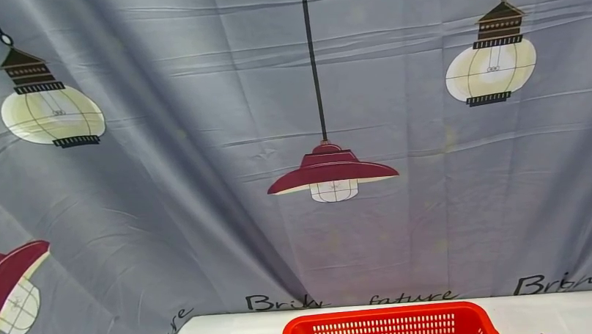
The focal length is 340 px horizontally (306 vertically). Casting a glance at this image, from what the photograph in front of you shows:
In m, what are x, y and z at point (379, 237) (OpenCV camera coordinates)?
(0.150, 0.141, 0.597)

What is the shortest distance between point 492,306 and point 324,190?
46.0 cm

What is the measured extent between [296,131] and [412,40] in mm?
201

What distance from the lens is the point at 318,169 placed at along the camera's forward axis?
533 mm

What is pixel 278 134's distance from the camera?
0.503m

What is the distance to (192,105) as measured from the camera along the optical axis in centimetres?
48.8

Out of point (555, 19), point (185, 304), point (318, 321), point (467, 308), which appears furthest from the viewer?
point (185, 304)

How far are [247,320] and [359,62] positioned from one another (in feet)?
2.027

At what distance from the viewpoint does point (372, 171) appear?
53.2cm

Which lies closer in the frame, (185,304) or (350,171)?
(350,171)

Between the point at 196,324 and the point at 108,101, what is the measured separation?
0.544 meters

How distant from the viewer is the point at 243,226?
0.619m

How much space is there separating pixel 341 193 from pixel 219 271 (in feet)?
1.009

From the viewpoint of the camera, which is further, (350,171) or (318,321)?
(318,321)

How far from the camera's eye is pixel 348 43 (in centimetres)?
44.3

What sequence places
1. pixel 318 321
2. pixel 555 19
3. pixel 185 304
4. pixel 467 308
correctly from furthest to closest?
pixel 185 304
pixel 318 321
pixel 467 308
pixel 555 19

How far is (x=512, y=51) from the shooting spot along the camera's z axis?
43.5 centimetres

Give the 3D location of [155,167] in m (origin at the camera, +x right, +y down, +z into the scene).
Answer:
(-0.195, 0.003, 0.518)

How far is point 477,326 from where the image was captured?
51.5 cm

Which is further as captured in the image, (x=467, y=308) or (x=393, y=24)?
(x=467, y=308)

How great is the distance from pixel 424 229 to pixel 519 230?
176 millimetres

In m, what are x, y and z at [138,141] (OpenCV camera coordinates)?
(-0.208, -0.035, 0.501)

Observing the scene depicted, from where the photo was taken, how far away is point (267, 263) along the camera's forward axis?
65.5cm
